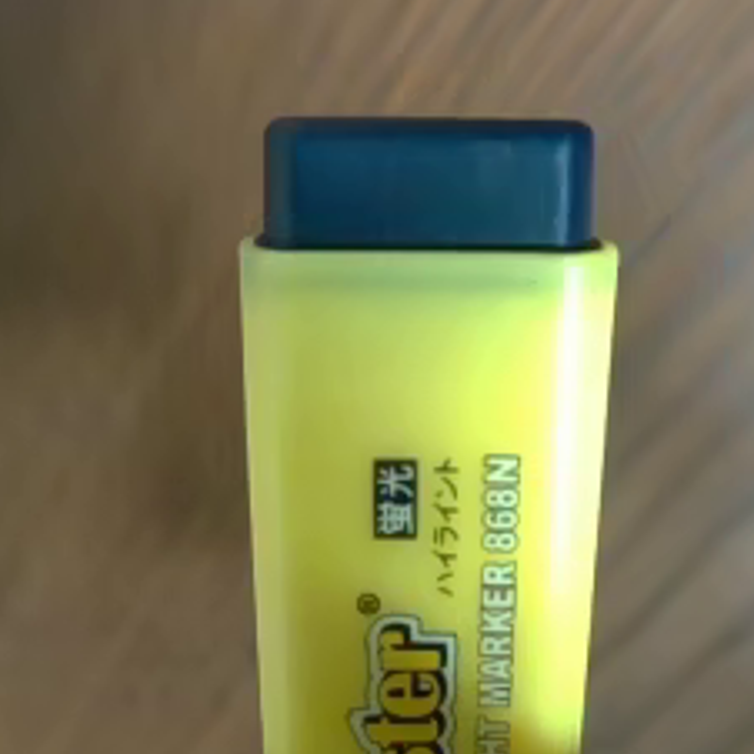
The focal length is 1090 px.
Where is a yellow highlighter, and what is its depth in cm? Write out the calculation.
Position in the image: (428, 271)
Edge pixels: (258, 580), (592, 580)
Apparent size = 592 − 258 = 334 px
Real size ≈ 2.3 cm
Distance = focal length × real size / apparent size = 1090 × 2.3 / 334 = 7.5 cm
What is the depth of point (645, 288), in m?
0.182
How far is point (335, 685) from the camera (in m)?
0.077
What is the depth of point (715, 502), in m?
0.191
